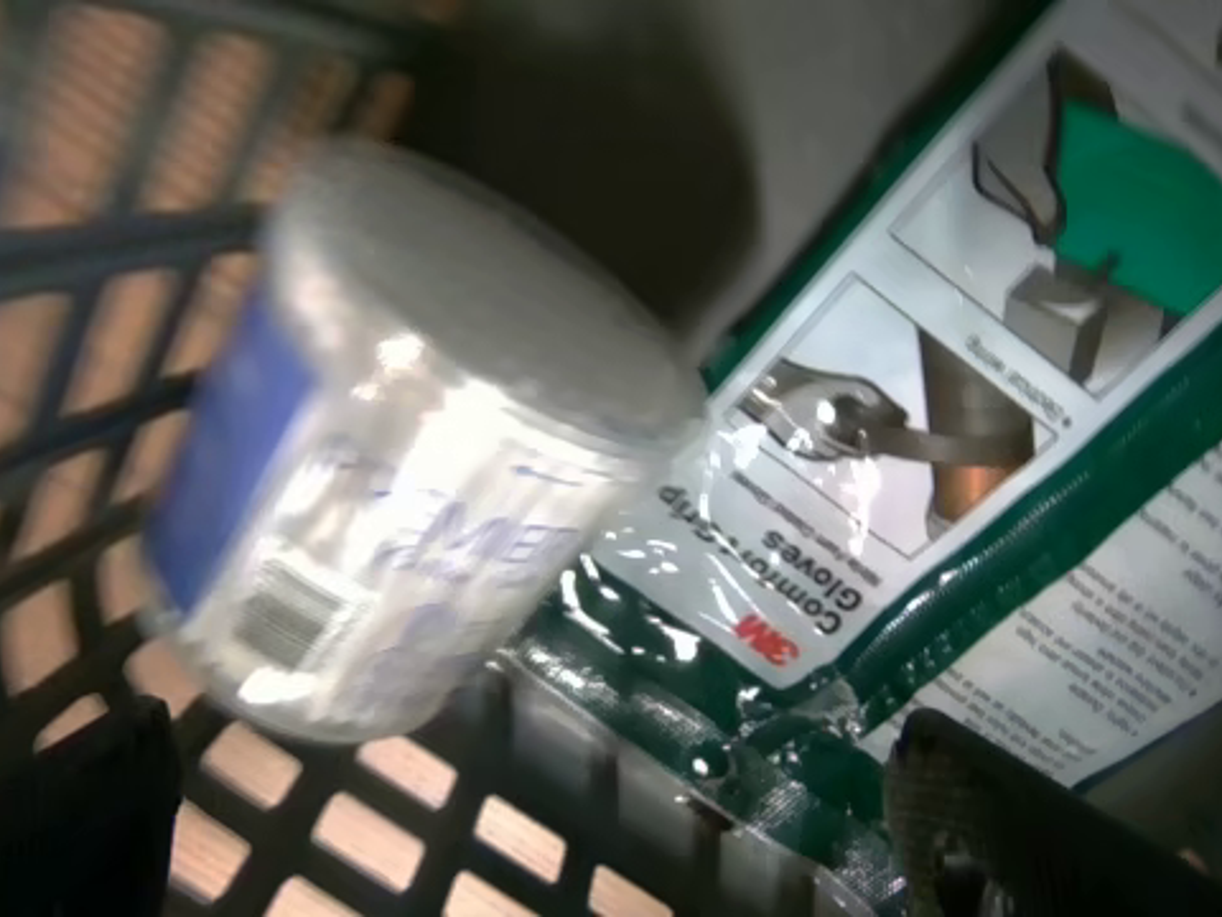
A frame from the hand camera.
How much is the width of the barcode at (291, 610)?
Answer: 1.2 centimetres.
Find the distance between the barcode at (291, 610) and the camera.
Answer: 13.3 centimetres.
